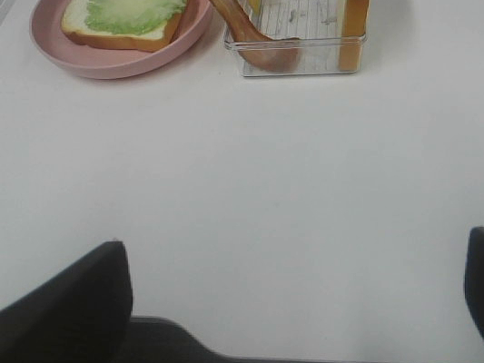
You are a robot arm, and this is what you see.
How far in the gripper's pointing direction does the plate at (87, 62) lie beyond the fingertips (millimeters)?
Approximately 390 mm
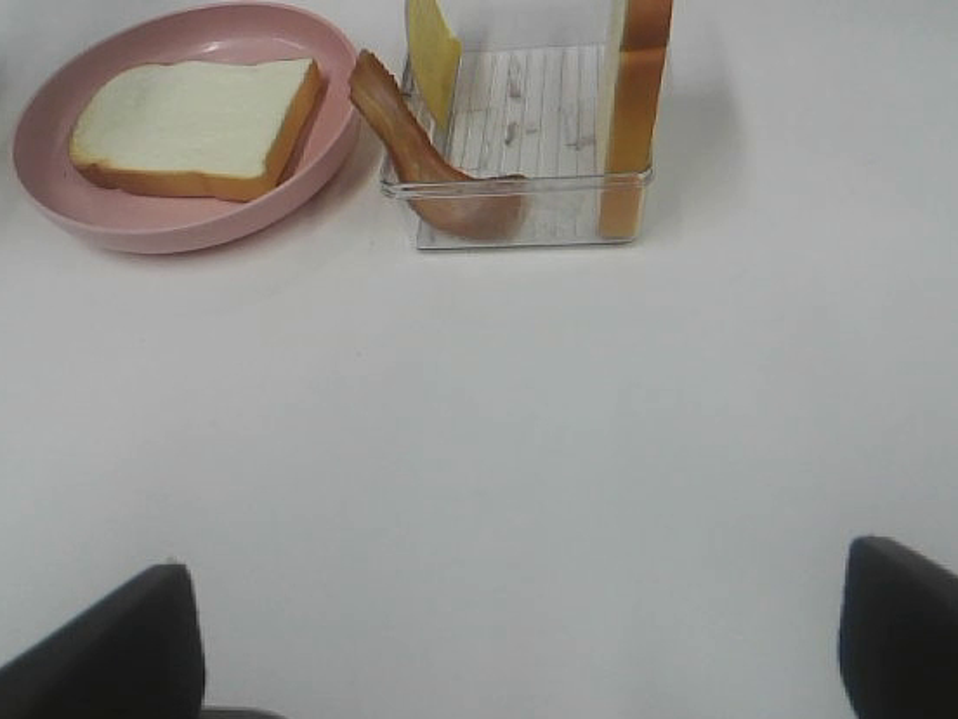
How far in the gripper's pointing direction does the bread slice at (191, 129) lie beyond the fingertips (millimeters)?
Approximately 411 mm
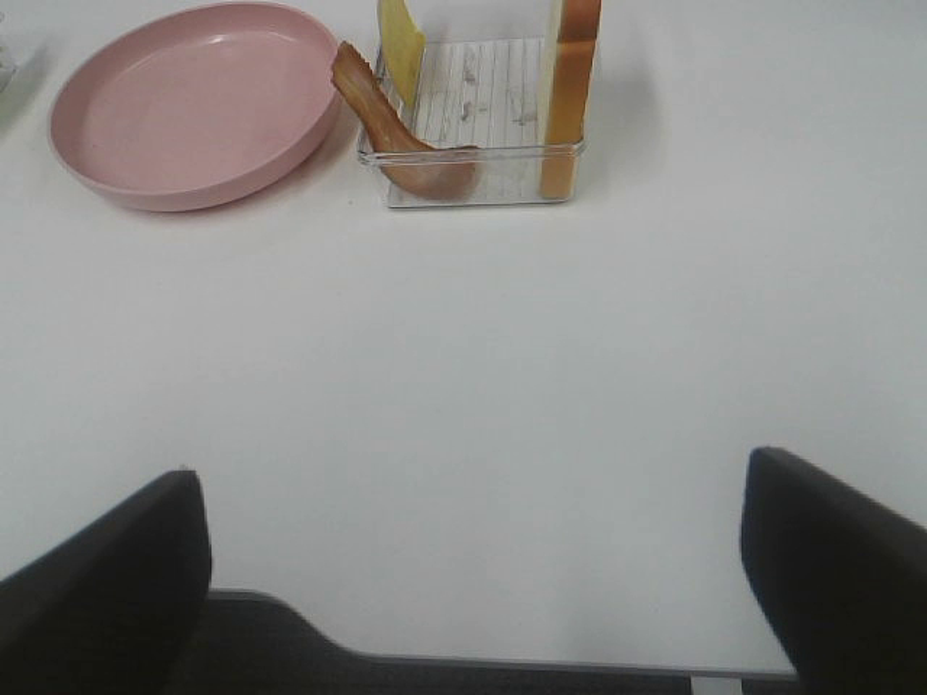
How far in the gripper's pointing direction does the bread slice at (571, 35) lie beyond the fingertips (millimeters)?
Approximately 281 mm
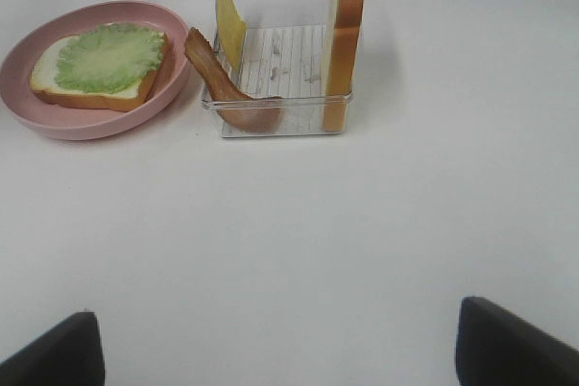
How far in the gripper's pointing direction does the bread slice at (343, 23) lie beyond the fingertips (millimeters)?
Approximately 280 mm
